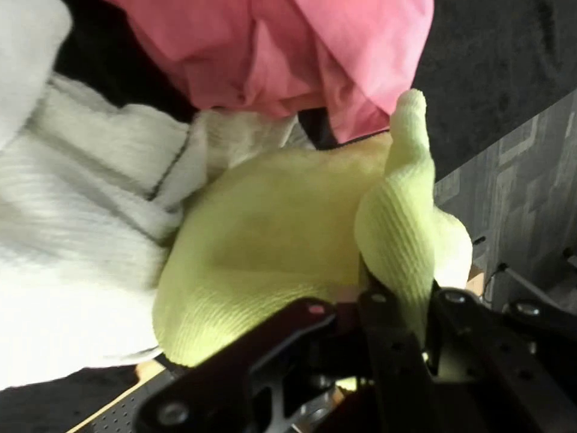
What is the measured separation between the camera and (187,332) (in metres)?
0.163

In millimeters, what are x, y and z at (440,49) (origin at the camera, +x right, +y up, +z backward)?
(130, 144, -373)

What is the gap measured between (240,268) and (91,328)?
0.139 m

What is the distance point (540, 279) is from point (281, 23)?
3874 mm

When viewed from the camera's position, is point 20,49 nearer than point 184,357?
No

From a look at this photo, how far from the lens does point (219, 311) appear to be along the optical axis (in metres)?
0.155

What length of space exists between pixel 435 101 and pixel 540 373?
14.11 inches

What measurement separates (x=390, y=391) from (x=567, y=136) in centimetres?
280.6

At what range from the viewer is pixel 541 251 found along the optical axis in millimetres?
3154

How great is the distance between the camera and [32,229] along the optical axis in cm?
21.3

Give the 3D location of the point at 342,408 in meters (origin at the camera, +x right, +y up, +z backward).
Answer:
(0.011, -0.039, -0.088)

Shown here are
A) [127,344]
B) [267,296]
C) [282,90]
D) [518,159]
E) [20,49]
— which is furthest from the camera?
[518,159]

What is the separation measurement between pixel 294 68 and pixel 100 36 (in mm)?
108

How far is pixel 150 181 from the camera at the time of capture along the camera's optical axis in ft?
0.818

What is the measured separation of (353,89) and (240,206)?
0.127m

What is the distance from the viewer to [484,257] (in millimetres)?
2728

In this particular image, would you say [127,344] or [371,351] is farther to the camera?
[127,344]

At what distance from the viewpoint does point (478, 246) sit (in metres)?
2.608

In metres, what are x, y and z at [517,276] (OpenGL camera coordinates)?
(1.602, -0.423, -2.998)

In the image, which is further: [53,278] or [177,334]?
[53,278]

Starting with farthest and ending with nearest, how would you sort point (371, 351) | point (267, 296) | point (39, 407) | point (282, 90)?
1. point (39, 407)
2. point (282, 90)
3. point (267, 296)
4. point (371, 351)

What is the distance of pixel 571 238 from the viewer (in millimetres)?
3286

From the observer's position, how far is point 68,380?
0.376 metres
